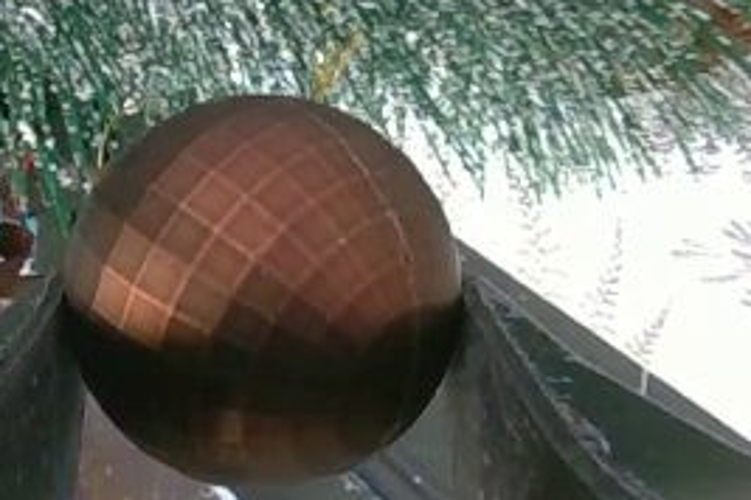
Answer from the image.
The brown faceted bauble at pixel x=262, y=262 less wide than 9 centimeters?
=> yes
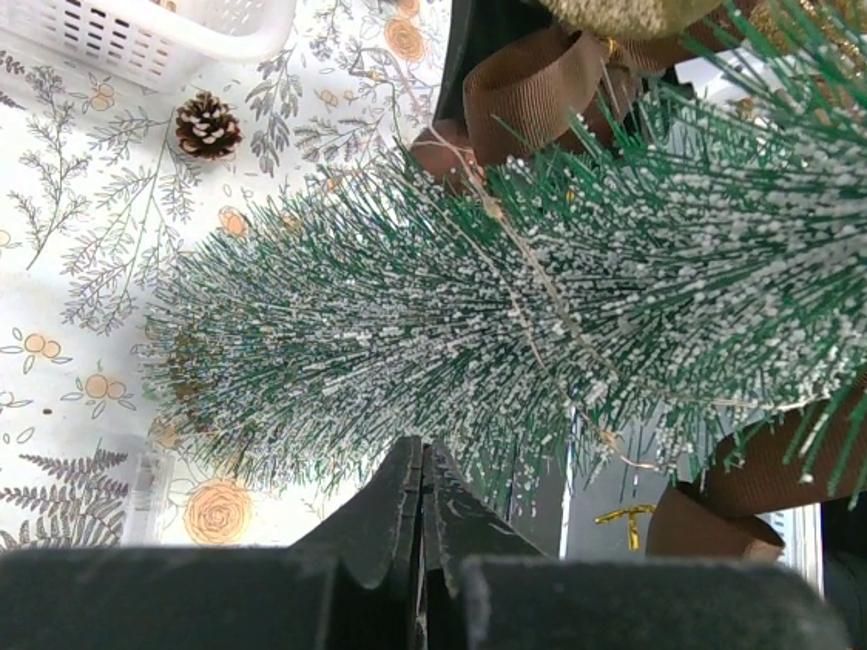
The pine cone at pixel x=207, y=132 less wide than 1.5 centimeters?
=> no
